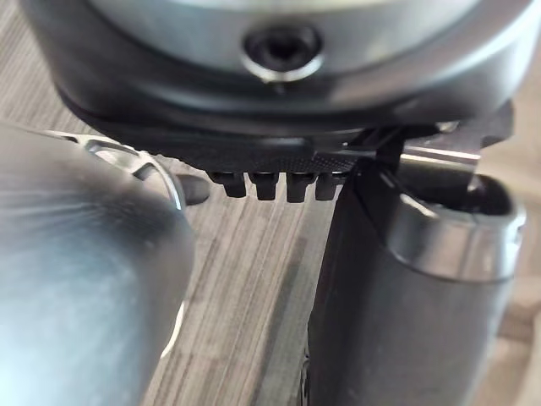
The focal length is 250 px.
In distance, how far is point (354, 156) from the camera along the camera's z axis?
65mm

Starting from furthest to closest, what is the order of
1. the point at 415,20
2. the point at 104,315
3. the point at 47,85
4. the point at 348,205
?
the point at 47,85, the point at 104,315, the point at 348,205, the point at 415,20

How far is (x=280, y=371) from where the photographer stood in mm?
646

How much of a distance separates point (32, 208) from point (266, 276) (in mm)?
545

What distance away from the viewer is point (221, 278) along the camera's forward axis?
0.594m

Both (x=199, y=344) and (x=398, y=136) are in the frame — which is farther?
(x=199, y=344)

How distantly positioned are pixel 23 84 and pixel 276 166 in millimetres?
734

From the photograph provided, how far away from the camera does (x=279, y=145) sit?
63 mm

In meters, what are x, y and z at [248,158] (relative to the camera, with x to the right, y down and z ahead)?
(-0.010, -0.017, 0.075)

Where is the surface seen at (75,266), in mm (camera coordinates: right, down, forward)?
(-83, 20, 101)

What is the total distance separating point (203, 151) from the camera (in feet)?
0.229

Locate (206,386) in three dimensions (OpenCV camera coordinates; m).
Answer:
(-0.179, 0.404, 0.600)

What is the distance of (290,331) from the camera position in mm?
647

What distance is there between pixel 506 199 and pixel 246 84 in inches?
2.08

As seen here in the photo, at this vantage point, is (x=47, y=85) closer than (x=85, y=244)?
No

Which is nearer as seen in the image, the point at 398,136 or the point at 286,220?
the point at 398,136

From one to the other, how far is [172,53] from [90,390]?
11.7cm

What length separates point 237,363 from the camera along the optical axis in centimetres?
61.6

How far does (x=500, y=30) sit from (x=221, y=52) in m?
0.042

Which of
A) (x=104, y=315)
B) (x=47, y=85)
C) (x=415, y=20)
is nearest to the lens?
(x=415, y=20)

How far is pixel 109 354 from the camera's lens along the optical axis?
0.102 meters

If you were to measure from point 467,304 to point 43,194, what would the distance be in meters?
0.156

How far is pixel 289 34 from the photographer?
3.9 cm
